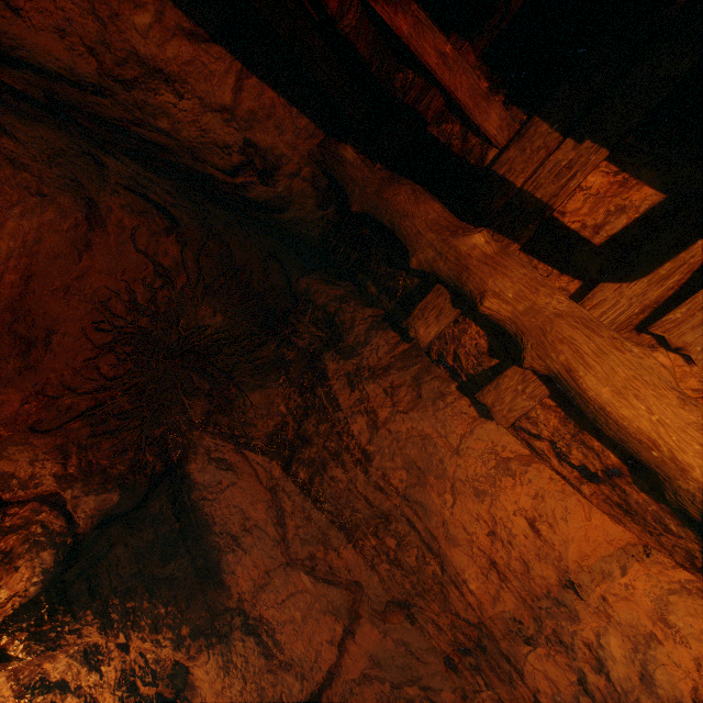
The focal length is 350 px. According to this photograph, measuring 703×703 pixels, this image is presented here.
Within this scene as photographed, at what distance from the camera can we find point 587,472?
1.90m

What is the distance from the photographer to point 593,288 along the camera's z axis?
6.05ft

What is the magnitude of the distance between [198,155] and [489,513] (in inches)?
122

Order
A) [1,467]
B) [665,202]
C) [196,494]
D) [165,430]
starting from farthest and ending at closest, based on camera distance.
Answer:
1. [196,494]
2. [165,430]
3. [1,467]
4. [665,202]

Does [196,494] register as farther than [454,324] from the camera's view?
Yes

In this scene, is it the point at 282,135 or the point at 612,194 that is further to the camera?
the point at 282,135

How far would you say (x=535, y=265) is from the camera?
2160 millimetres

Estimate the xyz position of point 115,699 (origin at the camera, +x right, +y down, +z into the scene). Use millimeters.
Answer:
(-2190, 3232, 3268)

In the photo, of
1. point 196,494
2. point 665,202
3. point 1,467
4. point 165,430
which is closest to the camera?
point 665,202

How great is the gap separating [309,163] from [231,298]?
128 cm

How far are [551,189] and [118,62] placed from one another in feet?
8.06

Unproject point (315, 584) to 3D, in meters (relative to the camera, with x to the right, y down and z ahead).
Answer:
(-0.31, 2.01, 3.02)

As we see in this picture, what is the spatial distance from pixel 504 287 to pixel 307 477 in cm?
221

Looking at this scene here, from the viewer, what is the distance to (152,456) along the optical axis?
321 centimetres

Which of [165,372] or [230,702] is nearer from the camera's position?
[165,372]

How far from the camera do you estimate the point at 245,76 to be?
2174mm

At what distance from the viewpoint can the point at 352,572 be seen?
2.85 m

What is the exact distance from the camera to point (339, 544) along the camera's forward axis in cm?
291

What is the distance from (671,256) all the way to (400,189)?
145 cm

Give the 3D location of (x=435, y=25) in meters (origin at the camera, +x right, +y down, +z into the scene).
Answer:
(0.47, -1.83, 1.98)

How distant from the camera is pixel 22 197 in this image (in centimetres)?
196

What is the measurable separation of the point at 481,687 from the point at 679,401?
7.56 ft

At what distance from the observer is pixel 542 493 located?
204 cm
